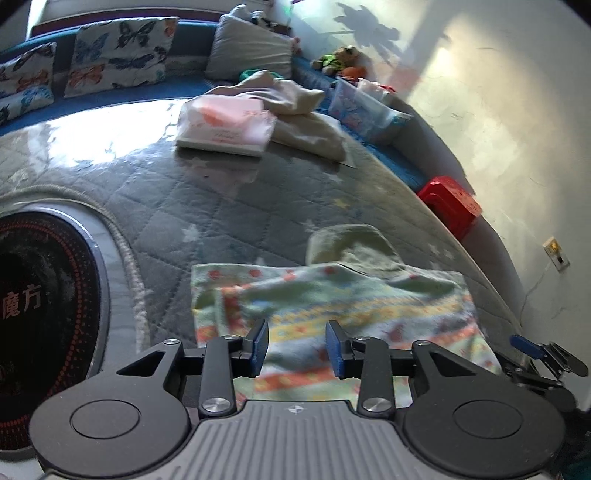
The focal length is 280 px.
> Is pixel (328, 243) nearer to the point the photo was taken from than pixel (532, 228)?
yep
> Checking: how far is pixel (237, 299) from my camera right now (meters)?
approx. 0.197 meters
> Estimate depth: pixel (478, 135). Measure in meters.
approx. 1.159 meters
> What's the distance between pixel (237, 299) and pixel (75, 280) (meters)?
approx. 0.143 meters
